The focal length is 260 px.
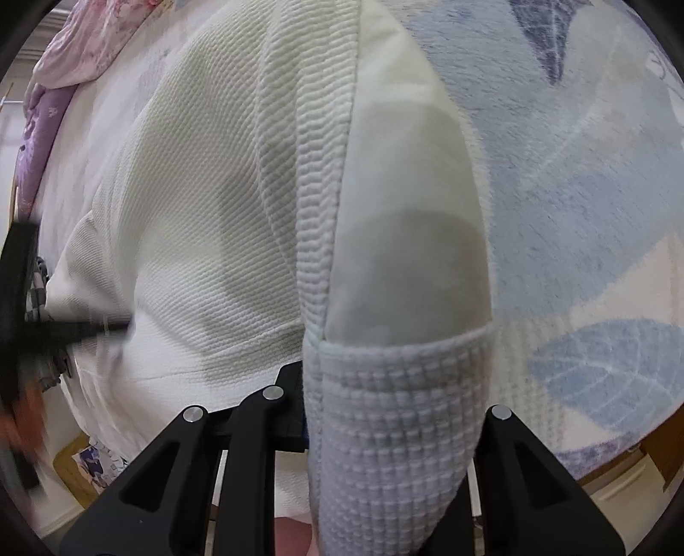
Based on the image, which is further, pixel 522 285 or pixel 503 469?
pixel 522 285

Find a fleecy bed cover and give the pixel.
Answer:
[577, 193]

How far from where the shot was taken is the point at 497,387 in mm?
121

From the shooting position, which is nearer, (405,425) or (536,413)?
(405,425)

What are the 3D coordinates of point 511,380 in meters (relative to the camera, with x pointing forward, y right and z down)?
(0.118, 0.096, 0.057)

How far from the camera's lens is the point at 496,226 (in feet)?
0.389

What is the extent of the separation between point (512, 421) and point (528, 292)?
7.8 cm

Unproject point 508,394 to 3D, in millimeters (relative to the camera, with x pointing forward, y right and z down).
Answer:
(120, 96, 66)

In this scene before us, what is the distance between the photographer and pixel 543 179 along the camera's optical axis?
111mm

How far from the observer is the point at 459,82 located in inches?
4.44

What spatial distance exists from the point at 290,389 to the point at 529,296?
0.402 feet

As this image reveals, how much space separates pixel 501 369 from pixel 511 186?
100mm

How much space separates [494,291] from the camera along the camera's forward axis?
0.384 ft

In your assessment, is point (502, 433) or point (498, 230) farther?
point (498, 230)

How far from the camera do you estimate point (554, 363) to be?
4.30 inches

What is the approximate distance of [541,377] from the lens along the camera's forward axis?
4.43 inches

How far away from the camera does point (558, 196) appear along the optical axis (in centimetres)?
11.0

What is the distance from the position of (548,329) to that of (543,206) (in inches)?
2.71
